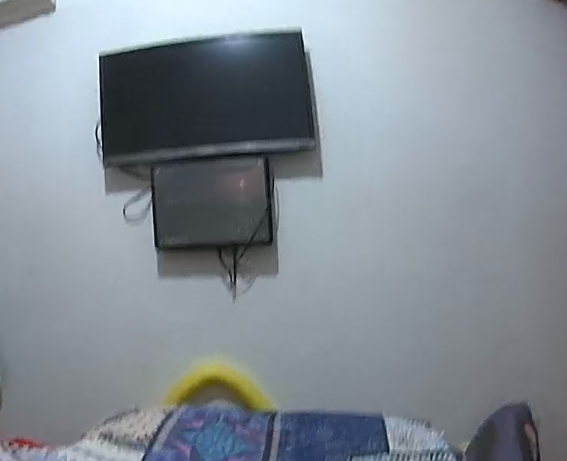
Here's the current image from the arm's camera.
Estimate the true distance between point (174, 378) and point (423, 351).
0.89 metres.
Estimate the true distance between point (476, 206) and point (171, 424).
1.29 metres.
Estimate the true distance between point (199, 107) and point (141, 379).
0.98 metres.
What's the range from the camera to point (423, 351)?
1.58 metres.
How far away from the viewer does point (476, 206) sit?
1.60 metres.
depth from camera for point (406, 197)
1.61 metres.
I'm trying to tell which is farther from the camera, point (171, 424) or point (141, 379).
Point (141, 379).
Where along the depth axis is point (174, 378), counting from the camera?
1.57 metres.
